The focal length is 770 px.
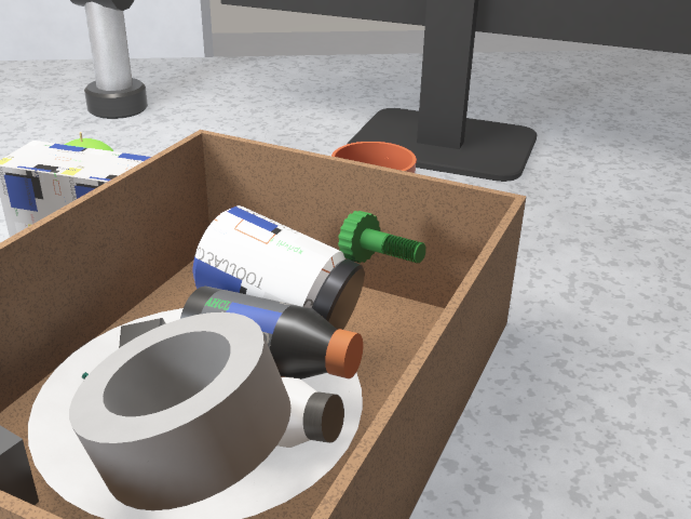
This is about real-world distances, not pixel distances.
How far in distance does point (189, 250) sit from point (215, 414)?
1.140 ft

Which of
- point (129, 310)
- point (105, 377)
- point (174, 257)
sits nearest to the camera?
point (105, 377)

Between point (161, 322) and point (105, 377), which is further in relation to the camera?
point (161, 322)

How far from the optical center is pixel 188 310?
52.1 cm

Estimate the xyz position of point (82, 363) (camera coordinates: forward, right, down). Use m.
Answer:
(0.561, -0.191, 0.076)

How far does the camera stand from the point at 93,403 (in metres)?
0.428

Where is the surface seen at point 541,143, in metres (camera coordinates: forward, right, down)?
(1.004, 0.255, -0.151)

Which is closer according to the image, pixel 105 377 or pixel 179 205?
pixel 105 377

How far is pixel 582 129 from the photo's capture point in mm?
1050

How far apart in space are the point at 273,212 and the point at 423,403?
31.0cm

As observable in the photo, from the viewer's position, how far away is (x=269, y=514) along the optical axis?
0.472 meters

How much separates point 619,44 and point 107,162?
0.565 metres

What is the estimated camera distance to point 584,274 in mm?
726

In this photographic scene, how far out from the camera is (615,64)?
131.7 cm

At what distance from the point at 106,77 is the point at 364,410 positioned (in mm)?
685

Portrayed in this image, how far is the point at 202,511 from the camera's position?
0.451 meters

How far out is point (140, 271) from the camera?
0.658 meters

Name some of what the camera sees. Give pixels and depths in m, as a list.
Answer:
- jar (276, 265): 0.542 m
- bolt (369, 240): 0.571 m
- monitor (454, 58): 0.904 m
